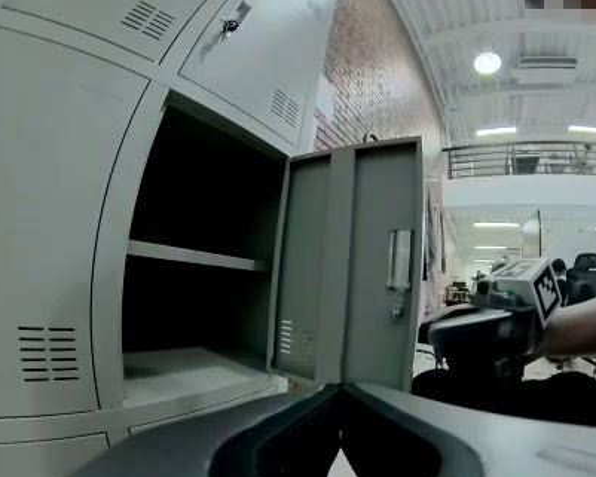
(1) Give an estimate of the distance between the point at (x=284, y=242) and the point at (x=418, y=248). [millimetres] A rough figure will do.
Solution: Around 252 millimetres.
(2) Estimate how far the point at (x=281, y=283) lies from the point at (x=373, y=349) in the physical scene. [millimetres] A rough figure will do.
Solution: Around 214 millimetres.
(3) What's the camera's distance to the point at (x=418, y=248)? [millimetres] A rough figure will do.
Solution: Around 291 millimetres.
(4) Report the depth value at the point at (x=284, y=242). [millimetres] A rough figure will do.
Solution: Around 448 millimetres.
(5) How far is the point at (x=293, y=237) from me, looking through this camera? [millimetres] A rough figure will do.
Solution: Around 437 millimetres.
